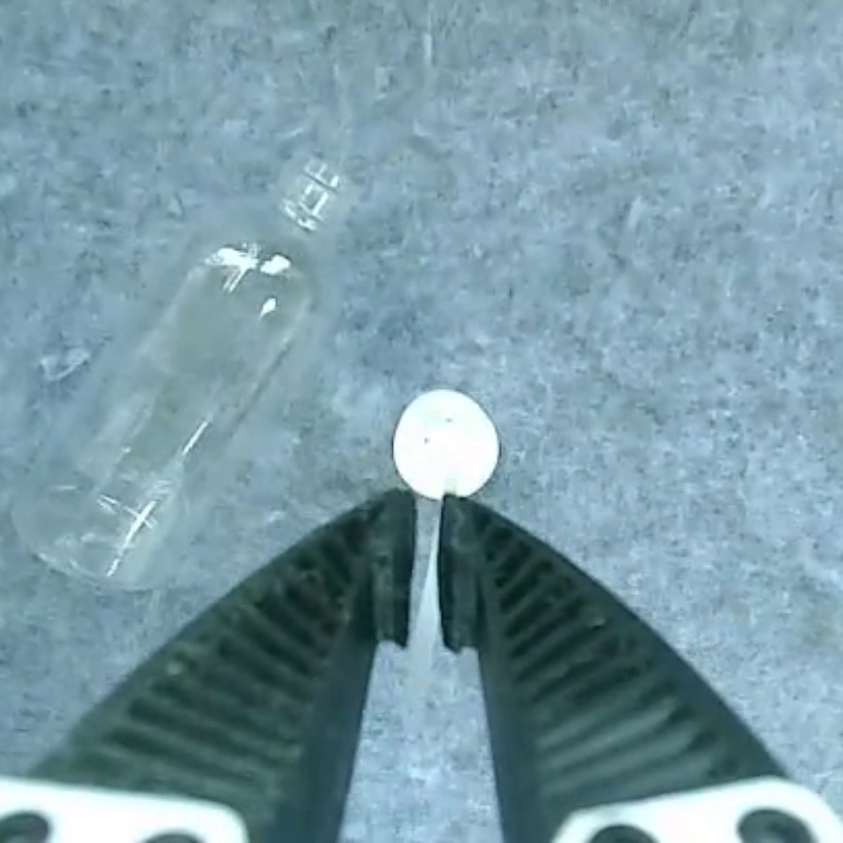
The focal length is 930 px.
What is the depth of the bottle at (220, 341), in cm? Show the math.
True size ≈ 13.0 cm
Endpoints: (68, 573), (333, 170)
Size in the image = √((333 − 68)² + (573 − 170)²) = 482 px
Distance from the camera = focal length × true size / size in the image = 930 × 13.0 / 482 = 25.1 cm
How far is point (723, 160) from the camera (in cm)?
23.7
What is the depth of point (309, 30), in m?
0.234
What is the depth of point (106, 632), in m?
0.255
